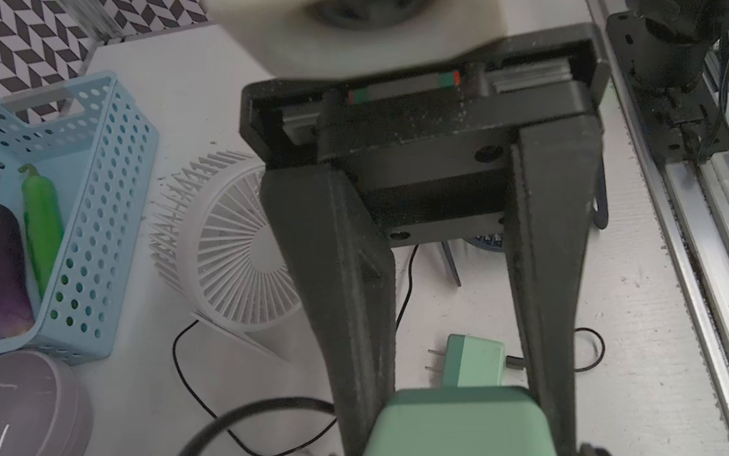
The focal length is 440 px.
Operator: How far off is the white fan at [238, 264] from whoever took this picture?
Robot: From the lens, the white fan at [238, 264] is about 0.337m away.
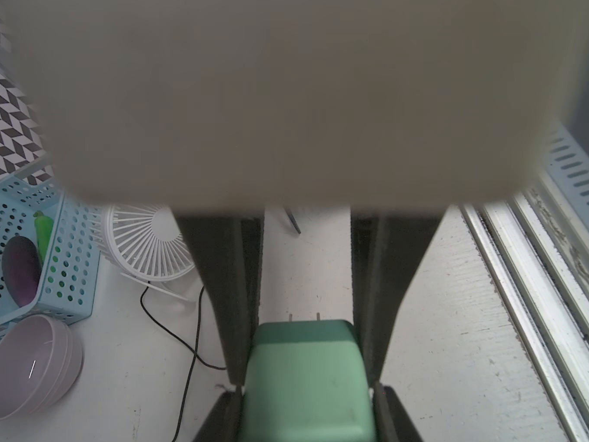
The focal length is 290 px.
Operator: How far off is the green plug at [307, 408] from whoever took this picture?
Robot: From the lens, the green plug at [307, 408] is about 0.074m away.
